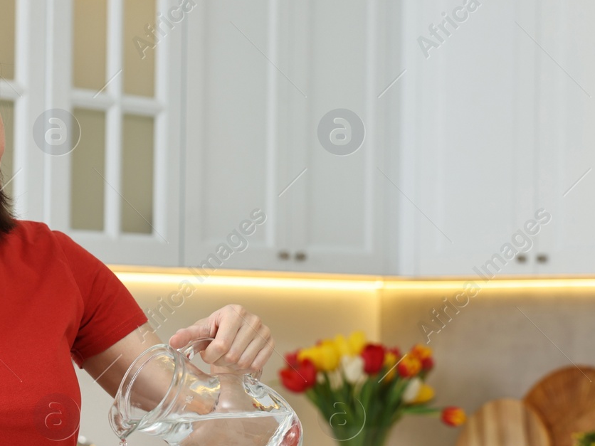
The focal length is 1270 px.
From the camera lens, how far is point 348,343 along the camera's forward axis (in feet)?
10.4

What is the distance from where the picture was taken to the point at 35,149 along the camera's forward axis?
2.50 metres

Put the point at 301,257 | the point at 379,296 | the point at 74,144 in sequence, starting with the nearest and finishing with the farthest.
the point at 74,144, the point at 301,257, the point at 379,296

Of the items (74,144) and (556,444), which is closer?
(74,144)

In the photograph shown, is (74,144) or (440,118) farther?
(440,118)

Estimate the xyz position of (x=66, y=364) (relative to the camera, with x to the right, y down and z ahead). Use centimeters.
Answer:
(-28, 17, 151)

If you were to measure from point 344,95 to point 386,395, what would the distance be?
0.75 metres

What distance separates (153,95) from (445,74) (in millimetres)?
819

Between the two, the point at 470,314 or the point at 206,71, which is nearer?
the point at 206,71

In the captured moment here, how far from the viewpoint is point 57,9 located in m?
2.56

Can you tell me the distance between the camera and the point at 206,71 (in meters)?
2.87

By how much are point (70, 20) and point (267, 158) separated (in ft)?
2.05

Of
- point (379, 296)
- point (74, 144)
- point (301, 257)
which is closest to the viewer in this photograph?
point (74, 144)

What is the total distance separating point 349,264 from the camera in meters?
3.17

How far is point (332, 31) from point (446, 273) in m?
0.66

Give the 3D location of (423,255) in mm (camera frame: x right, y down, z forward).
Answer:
(318, 82, 3237)

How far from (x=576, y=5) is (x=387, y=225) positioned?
2.33 ft

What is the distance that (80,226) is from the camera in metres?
2.60

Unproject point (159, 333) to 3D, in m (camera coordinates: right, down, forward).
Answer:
(-0.34, 0.27, 3.10)

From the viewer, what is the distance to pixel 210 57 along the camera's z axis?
2.87 metres

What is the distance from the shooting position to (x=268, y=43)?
2.99m

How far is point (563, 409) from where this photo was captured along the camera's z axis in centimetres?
320

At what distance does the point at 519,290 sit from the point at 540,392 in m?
0.27
